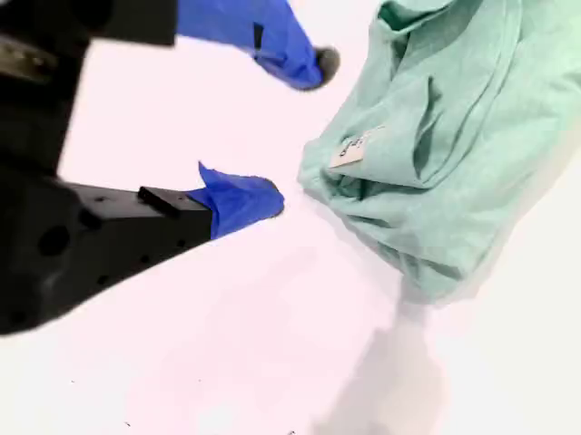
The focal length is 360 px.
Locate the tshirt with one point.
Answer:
[437,153]

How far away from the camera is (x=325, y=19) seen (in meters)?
0.259
